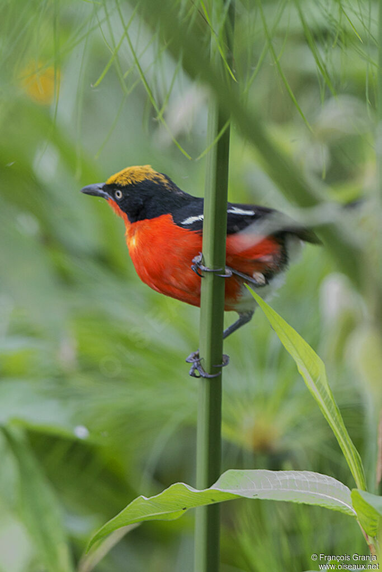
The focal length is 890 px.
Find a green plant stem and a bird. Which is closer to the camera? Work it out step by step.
Green plant stem: pixel (210, 338), depth ≈ 54.1 cm
Bird: pixel (182, 242), depth ≈ 60.8 cm
Compare the depths: 54.1 < 60.8
Closer to the camera: green plant stem
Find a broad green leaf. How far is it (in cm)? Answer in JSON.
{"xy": [235, 490], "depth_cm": 53.0}
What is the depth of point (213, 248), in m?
0.529
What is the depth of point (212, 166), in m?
0.521
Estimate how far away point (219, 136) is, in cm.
51.9
